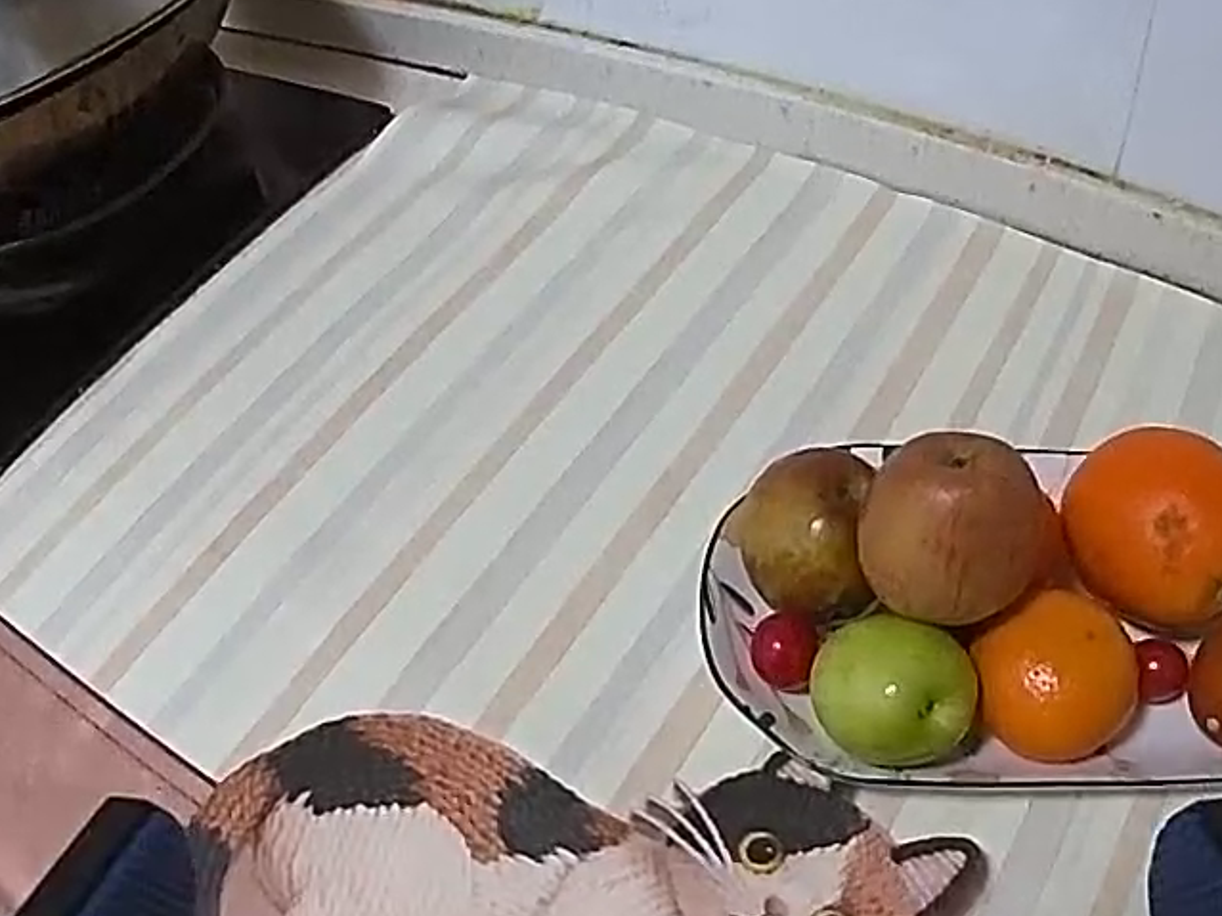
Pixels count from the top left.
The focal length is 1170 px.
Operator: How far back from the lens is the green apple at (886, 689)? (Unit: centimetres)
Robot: 38.4
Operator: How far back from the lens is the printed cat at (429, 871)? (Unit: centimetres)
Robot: 40.7
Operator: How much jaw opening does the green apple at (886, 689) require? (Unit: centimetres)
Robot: 5.8
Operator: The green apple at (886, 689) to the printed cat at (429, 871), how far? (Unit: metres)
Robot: 0.179
